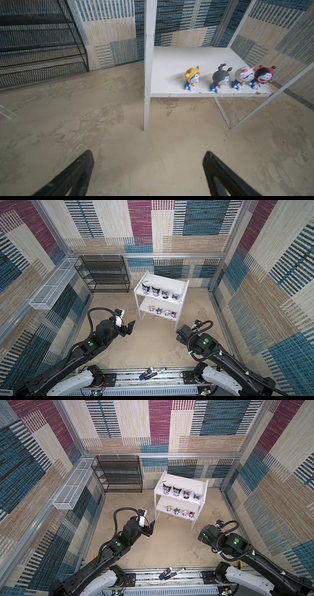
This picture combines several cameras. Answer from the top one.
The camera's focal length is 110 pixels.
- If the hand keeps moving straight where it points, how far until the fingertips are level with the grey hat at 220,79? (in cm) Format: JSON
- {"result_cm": 14.1}
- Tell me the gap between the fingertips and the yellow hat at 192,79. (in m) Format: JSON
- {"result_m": 0.165}
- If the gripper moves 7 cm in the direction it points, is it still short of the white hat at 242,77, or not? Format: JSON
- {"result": true}
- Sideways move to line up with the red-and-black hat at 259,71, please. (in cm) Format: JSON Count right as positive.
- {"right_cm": 23.3}
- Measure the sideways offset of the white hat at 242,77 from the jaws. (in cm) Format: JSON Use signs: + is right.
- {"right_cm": 18.9}
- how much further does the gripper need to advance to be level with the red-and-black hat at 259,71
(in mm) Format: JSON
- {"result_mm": 163}
